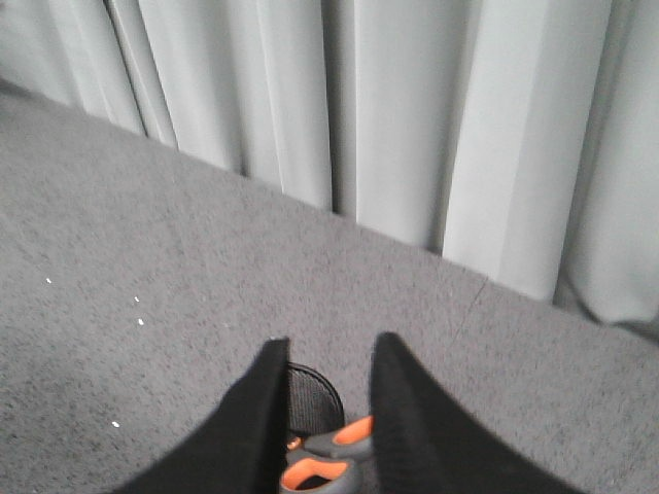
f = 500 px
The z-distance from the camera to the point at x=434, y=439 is 0.07 m.
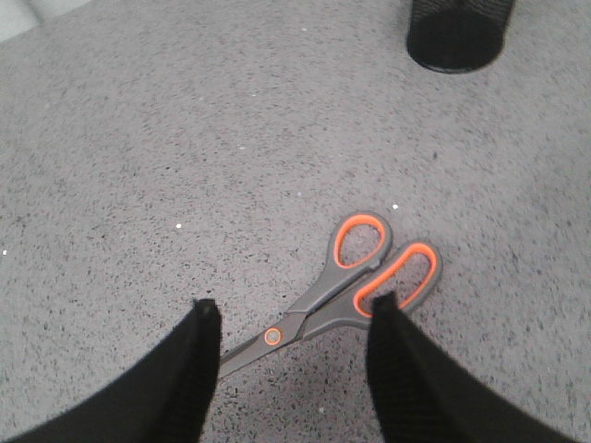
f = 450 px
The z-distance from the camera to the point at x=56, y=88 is 0.44 m.
